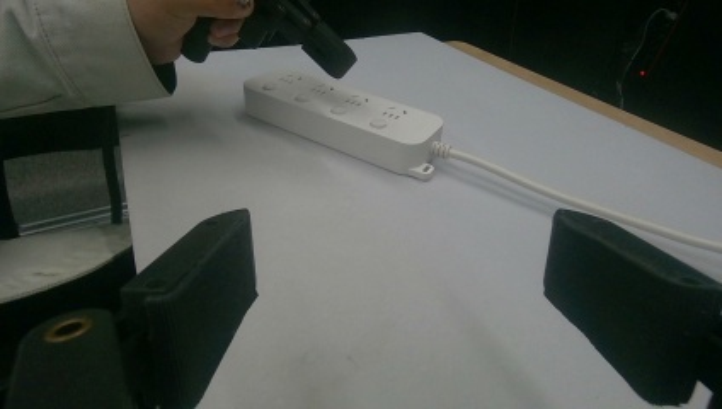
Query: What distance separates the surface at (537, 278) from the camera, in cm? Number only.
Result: 23.5
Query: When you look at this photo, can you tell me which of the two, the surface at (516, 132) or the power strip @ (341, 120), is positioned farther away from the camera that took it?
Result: surface at (516, 132)
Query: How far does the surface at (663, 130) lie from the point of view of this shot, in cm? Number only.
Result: 45.2
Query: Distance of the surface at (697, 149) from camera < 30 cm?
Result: no
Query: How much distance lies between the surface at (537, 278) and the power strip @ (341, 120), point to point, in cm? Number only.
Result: 19.8
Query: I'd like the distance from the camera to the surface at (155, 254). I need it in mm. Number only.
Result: 226
